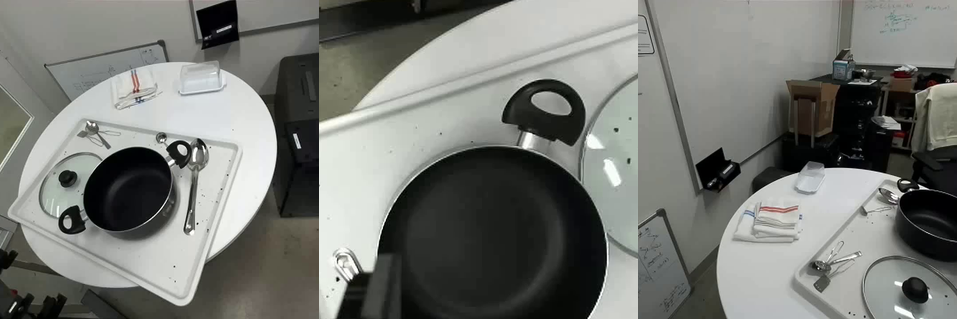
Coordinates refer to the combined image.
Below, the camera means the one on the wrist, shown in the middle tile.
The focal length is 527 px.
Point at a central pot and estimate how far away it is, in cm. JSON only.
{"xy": [494, 258], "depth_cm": 66.6}
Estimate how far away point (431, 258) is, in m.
0.661
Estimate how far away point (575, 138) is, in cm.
55.6
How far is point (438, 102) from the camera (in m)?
0.639
